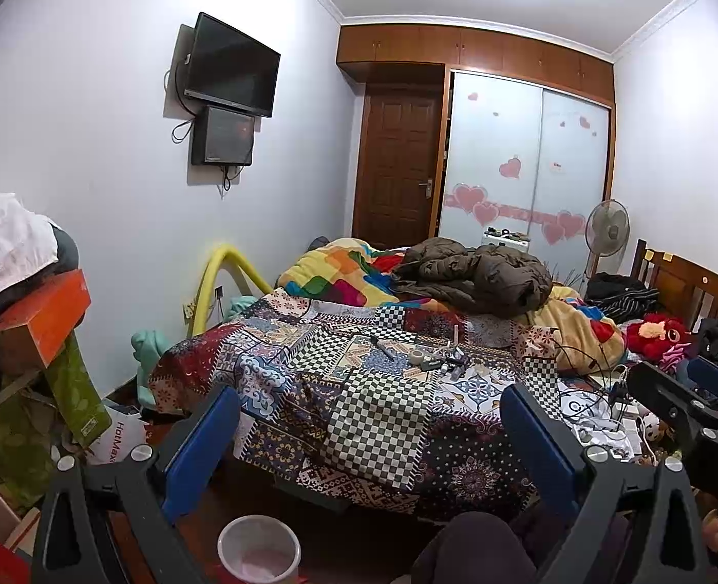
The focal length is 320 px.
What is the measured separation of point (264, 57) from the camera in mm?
1360

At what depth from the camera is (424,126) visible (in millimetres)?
2871

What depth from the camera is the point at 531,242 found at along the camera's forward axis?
2.369 meters

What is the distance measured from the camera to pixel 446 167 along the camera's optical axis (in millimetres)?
2407

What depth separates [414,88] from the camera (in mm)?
2775

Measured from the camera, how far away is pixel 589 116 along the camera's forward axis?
1.861m

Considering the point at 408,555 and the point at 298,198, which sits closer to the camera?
the point at 408,555

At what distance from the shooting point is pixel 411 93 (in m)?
2.802

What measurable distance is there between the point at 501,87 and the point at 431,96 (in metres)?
0.881

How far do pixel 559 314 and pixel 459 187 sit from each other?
5.720 feet

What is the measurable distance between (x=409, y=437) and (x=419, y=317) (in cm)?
47.9

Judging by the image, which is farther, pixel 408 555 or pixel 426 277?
pixel 426 277

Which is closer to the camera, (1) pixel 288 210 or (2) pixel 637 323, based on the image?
(2) pixel 637 323

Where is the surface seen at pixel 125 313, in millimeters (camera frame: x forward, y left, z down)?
(1050, 975, 83)

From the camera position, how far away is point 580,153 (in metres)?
2.005

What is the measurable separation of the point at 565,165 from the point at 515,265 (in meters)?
1.796

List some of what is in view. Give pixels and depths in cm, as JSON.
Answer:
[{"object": "white waste bin", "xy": [259, 552], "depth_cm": 57.6}, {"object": "brown coat", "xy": [477, 274], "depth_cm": 94.8}, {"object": "patchwork bedspread", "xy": [370, 393], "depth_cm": 64.8}]

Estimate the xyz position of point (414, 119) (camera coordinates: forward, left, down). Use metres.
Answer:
(2.880, -0.560, -1.786)
